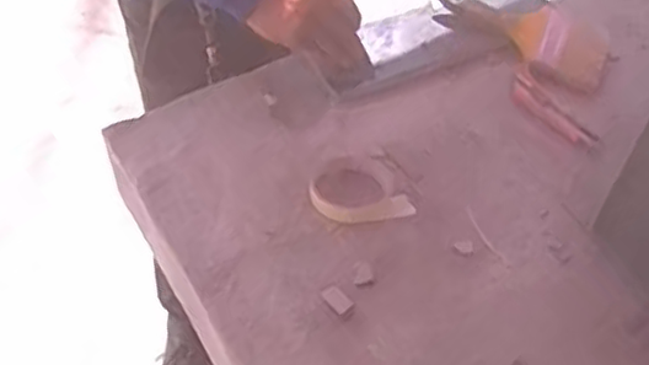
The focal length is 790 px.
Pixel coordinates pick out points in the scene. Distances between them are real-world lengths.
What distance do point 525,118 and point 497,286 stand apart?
0.240 m

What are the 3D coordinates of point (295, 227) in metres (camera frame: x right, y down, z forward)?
(-0.031, 0.050, 0.861)

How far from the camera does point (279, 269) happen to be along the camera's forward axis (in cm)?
83.3

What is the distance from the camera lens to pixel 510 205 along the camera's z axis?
88.7cm

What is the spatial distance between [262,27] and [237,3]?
0.150 m

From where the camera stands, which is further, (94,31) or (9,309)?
(94,31)

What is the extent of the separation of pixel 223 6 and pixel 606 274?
58.5 cm

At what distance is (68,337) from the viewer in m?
1.518

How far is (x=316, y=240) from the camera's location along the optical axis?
856 mm

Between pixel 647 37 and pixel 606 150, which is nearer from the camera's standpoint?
pixel 606 150

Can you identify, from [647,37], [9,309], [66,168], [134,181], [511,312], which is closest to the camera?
[511,312]

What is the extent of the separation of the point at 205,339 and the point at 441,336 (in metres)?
0.237

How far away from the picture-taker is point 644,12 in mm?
1060

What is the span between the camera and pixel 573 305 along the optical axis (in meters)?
0.812

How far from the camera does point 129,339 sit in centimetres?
152.8

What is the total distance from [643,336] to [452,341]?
0.648ft

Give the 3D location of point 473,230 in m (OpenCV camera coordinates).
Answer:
(0.165, 0.053, 0.866)

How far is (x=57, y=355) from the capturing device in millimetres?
1516

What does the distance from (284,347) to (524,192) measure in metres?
0.330

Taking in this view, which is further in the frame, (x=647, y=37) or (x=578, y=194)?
(x=647, y=37)

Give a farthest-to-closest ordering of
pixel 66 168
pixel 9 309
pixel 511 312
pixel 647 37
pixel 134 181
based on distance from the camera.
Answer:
pixel 66 168, pixel 9 309, pixel 647 37, pixel 134 181, pixel 511 312

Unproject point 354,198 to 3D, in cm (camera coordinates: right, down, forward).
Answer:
(3.4, 1.8, 88.0)

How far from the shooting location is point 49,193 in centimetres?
190.4
